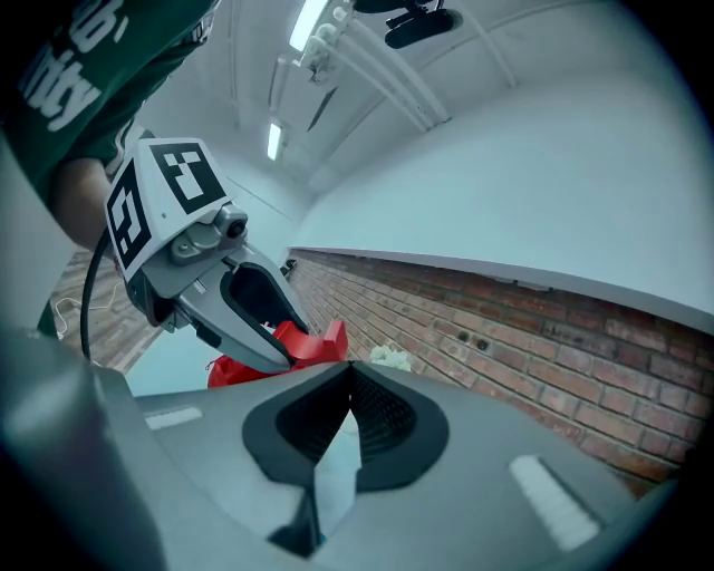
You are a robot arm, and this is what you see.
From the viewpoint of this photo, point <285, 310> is 16.4 cm away.
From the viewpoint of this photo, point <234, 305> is 11.0 cm away.
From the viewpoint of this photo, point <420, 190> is 87.9 cm away.
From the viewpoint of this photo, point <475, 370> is 43.3 cm away.
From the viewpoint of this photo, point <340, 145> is 225.7 cm away.
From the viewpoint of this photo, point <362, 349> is 85.6 cm away.
